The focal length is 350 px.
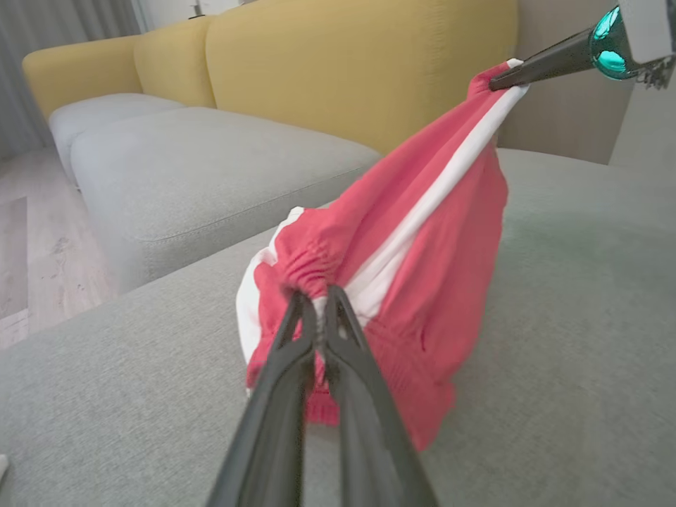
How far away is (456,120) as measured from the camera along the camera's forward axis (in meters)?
0.233

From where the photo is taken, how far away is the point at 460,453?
0.177m

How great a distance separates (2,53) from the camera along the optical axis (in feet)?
7.354

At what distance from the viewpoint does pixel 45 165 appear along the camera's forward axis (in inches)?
83.36

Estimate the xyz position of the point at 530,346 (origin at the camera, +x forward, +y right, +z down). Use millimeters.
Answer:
(233, 129, 62)

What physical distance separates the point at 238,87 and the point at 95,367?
48.78 inches

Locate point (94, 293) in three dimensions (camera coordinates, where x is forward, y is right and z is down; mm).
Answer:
(943, -704, 117)

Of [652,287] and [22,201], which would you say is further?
[22,201]

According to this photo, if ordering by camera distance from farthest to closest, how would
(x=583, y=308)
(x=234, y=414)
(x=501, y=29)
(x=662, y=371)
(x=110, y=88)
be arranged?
(x=110, y=88), (x=501, y=29), (x=583, y=308), (x=662, y=371), (x=234, y=414)

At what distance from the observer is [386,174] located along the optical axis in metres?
0.171

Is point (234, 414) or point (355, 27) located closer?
point (234, 414)

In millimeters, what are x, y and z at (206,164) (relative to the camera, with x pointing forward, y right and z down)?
(670, -258, -175)

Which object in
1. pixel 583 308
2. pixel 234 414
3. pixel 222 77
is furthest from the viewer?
pixel 222 77

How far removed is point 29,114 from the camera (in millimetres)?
2452

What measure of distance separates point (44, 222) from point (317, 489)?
68.54 inches

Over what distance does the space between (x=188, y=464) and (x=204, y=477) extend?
0.52 inches

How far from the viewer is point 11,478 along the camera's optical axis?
0.554 ft

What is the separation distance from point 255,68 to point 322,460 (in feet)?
3.956

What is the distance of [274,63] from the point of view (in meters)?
1.025

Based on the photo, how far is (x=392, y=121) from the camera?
0.770 m

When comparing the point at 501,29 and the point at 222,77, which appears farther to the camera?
the point at 222,77

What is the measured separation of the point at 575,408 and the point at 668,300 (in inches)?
6.02

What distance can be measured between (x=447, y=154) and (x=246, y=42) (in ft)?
3.827
